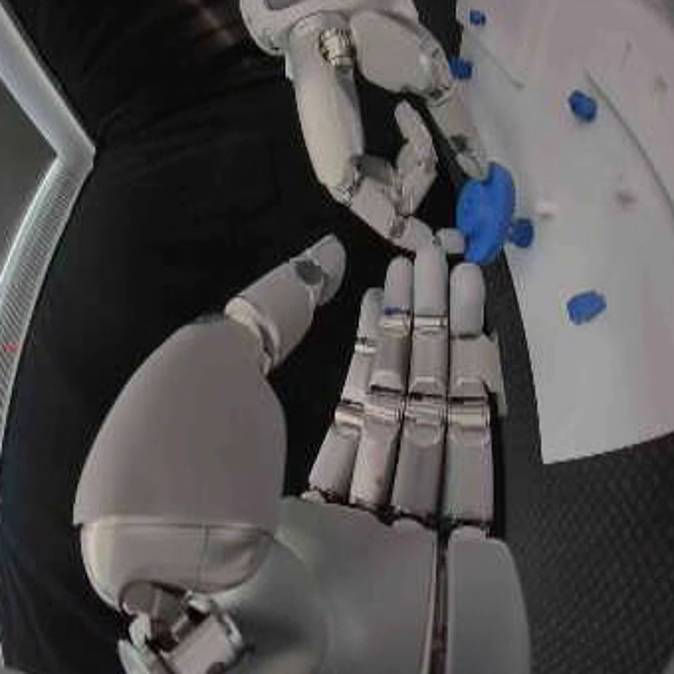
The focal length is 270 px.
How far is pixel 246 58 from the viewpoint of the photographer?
0.98 metres

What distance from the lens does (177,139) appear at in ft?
3.21

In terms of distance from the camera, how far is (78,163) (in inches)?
35.49

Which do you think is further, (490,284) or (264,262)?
(264,262)

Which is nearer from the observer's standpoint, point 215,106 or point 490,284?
point 490,284

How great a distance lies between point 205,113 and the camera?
1.03 metres

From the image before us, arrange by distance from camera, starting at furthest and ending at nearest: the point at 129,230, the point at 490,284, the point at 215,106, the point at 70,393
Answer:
the point at 215,106 > the point at 129,230 > the point at 70,393 > the point at 490,284

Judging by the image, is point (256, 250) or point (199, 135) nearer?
point (256, 250)

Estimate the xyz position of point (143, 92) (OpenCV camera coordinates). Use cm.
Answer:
(-93.5, -102.7, 91.9)

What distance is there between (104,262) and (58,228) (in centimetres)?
50.8

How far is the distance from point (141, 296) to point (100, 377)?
0.24 meters

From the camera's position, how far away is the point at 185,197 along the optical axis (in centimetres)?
84.0

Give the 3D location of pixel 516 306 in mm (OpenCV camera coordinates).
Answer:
(189, -26, 252)

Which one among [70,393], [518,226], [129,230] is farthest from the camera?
[129,230]

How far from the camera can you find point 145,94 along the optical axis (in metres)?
0.93

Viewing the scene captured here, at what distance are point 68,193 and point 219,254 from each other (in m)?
1.08

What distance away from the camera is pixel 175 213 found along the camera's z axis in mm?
813

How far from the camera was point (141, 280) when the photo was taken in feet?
2.33

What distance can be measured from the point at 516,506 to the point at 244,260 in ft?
2.43

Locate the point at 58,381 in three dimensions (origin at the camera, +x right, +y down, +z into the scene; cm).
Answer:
(-90.6, 11.6, 57.0)

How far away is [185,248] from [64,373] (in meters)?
0.55

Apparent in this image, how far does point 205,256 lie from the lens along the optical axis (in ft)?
2.43

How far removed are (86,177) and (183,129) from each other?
2.103 ft
